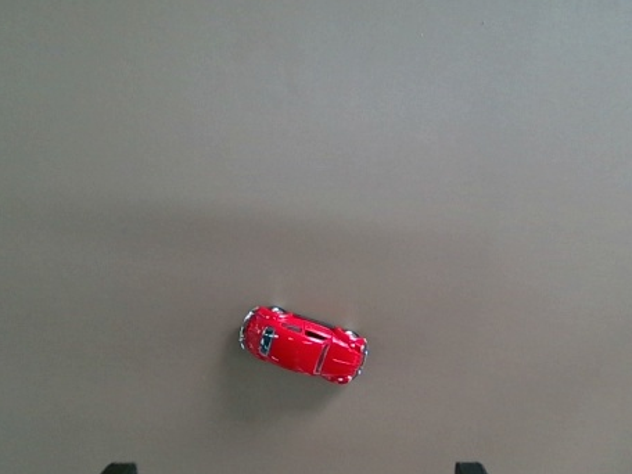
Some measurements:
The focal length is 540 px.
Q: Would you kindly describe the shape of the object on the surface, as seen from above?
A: Elongated with rounded ends
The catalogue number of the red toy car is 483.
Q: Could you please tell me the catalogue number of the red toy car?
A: 483
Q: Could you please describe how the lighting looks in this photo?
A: The lighting is soft and somewhat dim, with faint, blurry shadows on the surface.
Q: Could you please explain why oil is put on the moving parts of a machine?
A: Oil reduces friction and wear so that the parts move smoothly.
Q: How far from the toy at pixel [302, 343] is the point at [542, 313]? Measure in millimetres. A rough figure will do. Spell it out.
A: two hundred twenty-one millimetres
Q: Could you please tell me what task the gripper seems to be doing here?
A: Possibly approaching an object to pick up
